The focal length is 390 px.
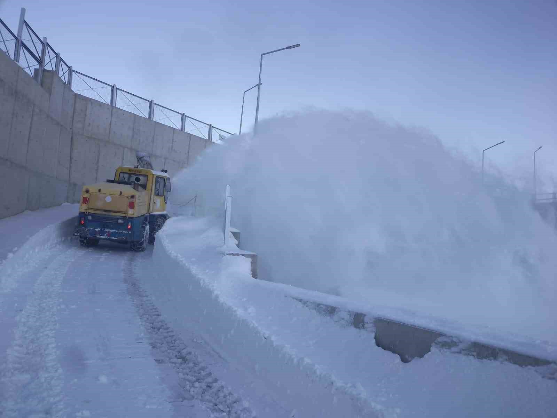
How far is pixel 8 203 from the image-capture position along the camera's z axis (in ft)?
42.7

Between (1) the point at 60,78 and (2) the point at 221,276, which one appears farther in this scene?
(1) the point at 60,78

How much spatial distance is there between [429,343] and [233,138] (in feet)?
59.4

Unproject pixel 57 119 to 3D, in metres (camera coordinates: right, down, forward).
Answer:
(-9.97, -4.05, 17.67)

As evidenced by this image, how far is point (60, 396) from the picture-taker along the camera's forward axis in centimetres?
341

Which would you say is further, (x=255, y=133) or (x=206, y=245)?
(x=255, y=133)

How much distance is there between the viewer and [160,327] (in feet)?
18.6

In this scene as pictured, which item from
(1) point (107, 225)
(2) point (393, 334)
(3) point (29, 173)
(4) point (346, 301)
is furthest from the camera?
(3) point (29, 173)

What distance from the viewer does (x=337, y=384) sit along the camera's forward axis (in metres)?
3.18

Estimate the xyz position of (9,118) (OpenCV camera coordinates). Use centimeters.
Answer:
(-861, -289, 1254)

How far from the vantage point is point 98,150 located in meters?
22.0

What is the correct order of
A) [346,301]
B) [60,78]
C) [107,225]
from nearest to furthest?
[346,301] → [107,225] → [60,78]

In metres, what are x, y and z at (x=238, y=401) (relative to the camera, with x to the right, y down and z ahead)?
(-0.38, 1.81, 3.69)

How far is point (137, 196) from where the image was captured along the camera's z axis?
12.6 metres

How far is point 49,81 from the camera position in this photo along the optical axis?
16.5 metres

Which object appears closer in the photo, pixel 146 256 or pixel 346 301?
pixel 346 301

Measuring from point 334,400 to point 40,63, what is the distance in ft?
59.6

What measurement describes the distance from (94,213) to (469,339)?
1186 cm

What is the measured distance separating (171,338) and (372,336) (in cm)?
277

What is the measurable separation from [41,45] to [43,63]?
0.68 m

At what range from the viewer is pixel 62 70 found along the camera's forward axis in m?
19.0

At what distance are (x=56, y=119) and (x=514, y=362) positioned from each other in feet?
63.6

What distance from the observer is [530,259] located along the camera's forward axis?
14.4 metres
